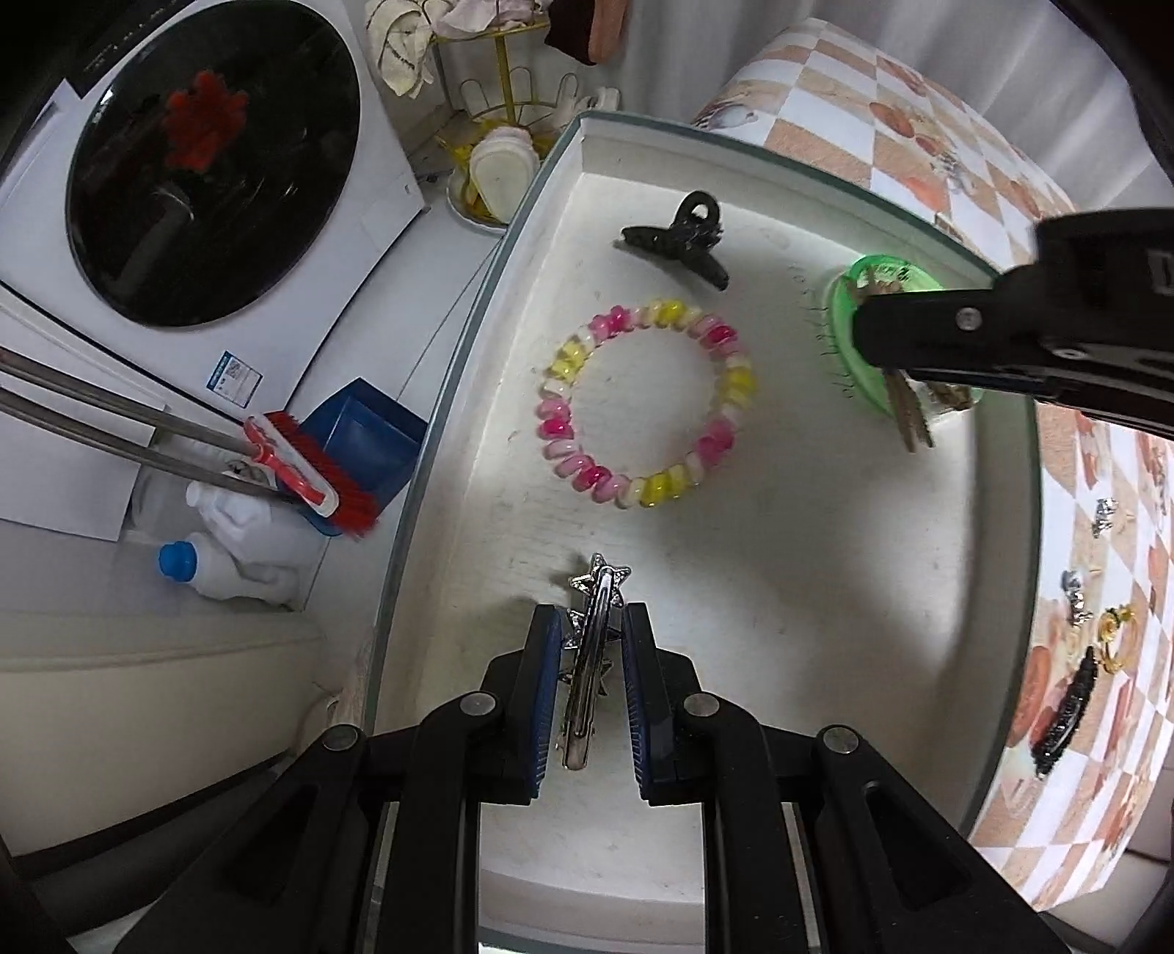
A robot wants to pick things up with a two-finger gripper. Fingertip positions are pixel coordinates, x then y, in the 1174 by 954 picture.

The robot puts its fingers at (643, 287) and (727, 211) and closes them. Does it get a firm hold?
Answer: Yes

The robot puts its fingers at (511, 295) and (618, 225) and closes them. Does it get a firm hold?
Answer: No

